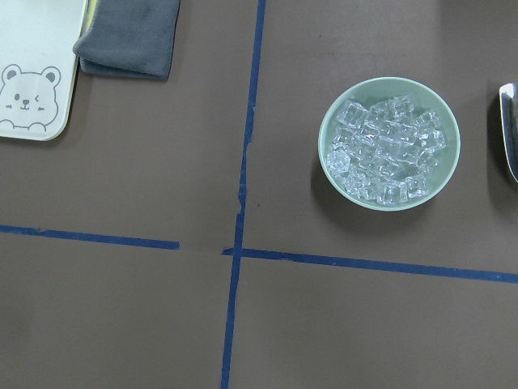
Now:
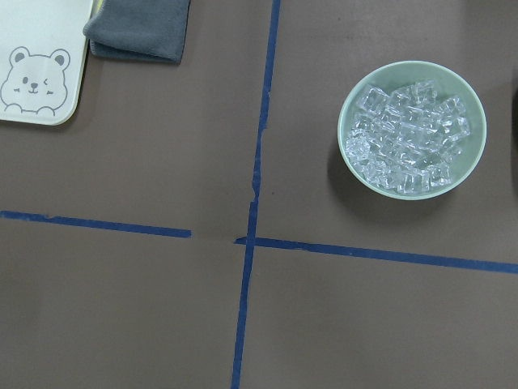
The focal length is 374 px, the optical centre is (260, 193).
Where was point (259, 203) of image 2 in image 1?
[245, 214]
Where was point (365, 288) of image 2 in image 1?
[349, 296]
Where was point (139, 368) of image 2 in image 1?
[129, 378]
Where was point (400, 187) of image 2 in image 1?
[379, 198]
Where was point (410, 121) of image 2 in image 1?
[388, 134]
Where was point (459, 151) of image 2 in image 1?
[436, 163]
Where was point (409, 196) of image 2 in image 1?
[388, 207]
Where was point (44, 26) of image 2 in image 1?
[35, 44]
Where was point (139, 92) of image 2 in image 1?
[128, 108]
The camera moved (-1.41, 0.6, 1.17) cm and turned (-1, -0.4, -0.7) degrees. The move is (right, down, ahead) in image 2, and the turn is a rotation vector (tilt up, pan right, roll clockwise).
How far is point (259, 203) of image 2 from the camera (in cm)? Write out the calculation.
Same point in image 1: (245, 214)
Lens distortion: small
Corrected for the turn = (245, 214) rotated by (1, 0.4, 0.7) degrees = (247, 207)
Parallax in x = 247 - 259 = -12 px
Pixels from centre = 247 - 260 = -13 px
Depth = (focal length * move right - pixels from centre * move ahead) / parallax = (374 * (-1.41) - (-13) * 1.17) / (-12) = (-527.34 - (-15.21)) / (-12) = -512.13 / (-12) = 42.7 cm
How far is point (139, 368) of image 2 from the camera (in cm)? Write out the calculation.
Same point in image 1: (129, 378)
Lens distortion: small
Corrected for the turn = (129, 378) rotated by (1, 0.4, 0.7) degrees = (131, 368)
Parallax in x = 131 - 139 = -8 px, too small to triangulate
Depth: about 44.2 cm
